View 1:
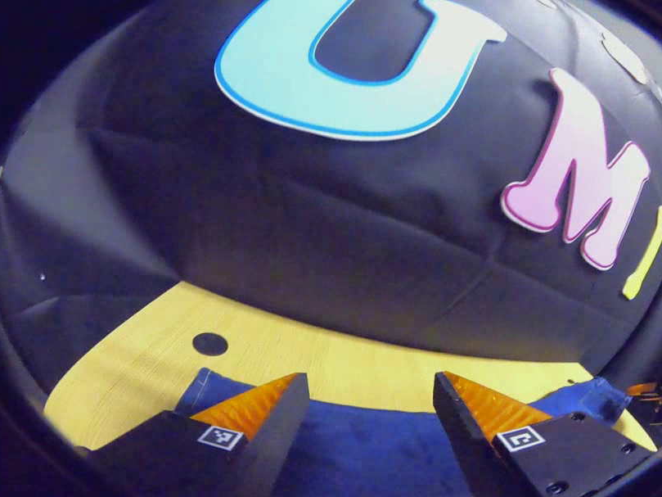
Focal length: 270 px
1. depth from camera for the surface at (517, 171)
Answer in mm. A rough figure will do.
200 mm
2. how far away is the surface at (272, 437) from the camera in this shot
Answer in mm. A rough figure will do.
81 mm
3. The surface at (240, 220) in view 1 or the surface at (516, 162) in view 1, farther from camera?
the surface at (240, 220) in view 1
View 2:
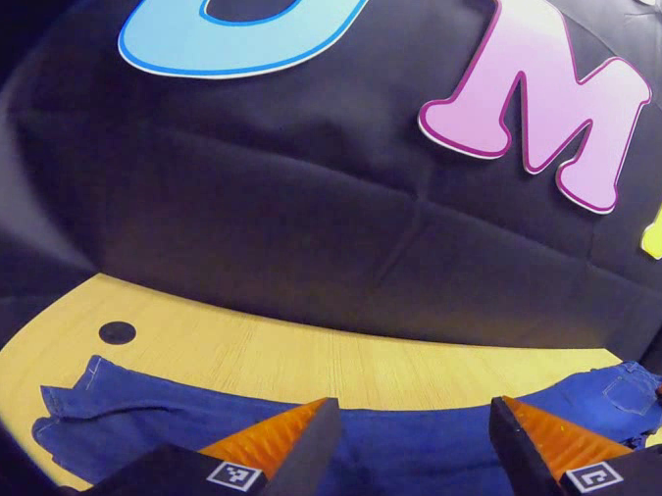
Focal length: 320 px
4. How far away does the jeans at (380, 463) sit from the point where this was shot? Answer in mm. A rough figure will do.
228 mm
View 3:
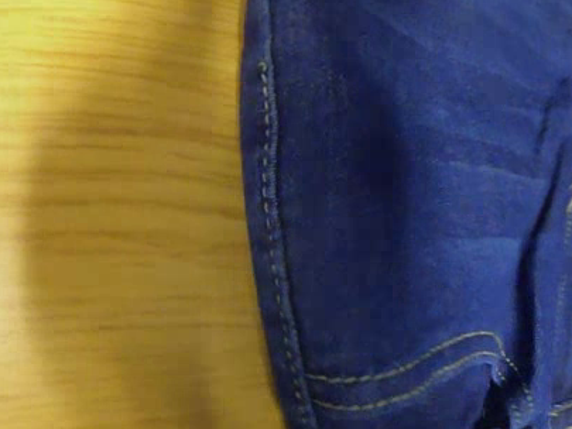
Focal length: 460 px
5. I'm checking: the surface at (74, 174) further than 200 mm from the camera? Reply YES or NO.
NO
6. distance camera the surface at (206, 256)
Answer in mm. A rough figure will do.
104 mm
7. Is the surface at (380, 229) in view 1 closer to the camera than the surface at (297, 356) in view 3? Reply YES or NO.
NO
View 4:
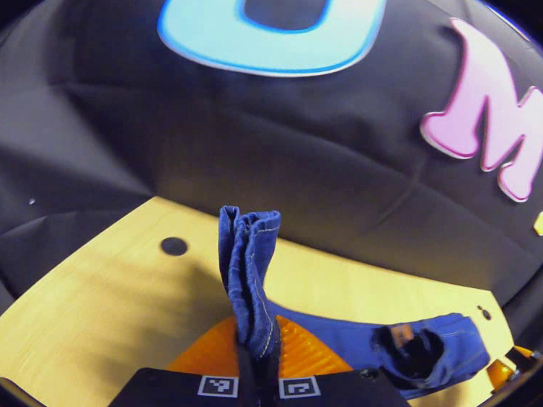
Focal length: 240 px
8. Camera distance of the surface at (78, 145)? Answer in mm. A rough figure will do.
332 mm
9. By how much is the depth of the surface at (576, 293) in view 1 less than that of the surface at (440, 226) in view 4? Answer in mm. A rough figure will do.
77 mm
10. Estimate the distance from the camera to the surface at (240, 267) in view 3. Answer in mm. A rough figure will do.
108 mm
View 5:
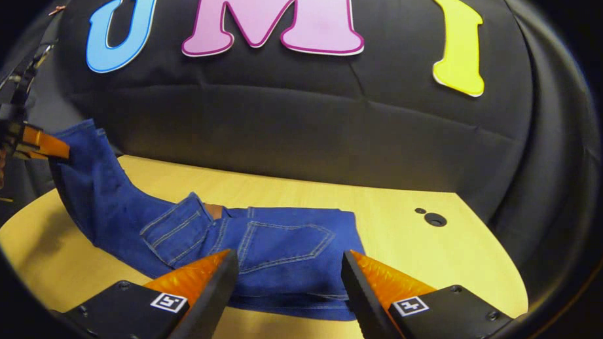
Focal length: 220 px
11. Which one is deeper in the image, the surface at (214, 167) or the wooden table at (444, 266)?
the surface at (214, 167)
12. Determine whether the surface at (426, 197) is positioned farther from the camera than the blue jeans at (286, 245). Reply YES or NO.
YES
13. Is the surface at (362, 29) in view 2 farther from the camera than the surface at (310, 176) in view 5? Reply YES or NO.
NO
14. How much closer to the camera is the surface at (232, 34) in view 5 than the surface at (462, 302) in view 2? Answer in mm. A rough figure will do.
110 mm
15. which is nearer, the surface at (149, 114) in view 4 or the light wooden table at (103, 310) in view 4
the light wooden table at (103, 310) in view 4
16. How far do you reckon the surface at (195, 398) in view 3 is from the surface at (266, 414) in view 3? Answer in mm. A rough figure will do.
21 mm
